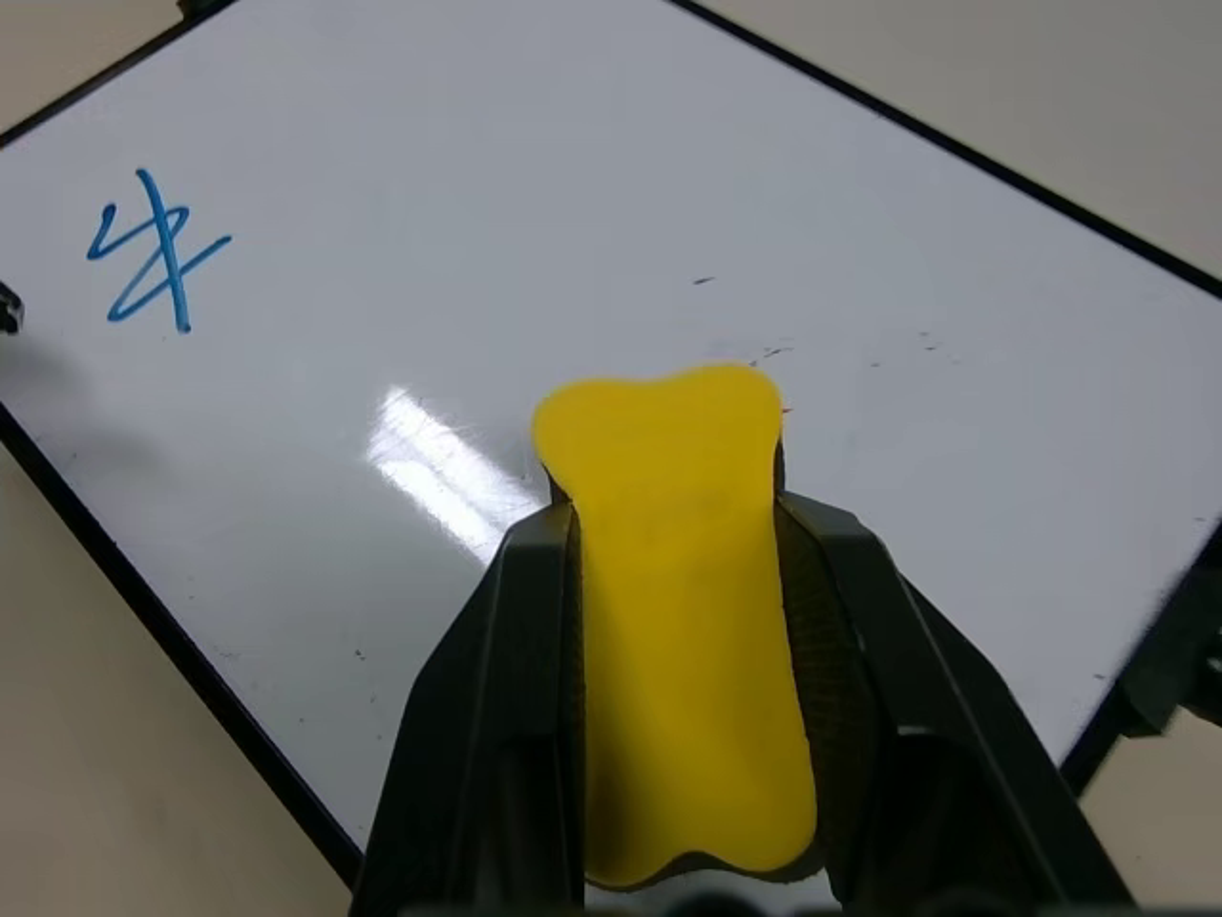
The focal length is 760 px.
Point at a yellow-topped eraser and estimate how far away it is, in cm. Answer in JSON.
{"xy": [697, 755], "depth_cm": 8.6}
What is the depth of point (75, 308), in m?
0.175
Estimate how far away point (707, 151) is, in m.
0.187
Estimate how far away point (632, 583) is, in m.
0.096
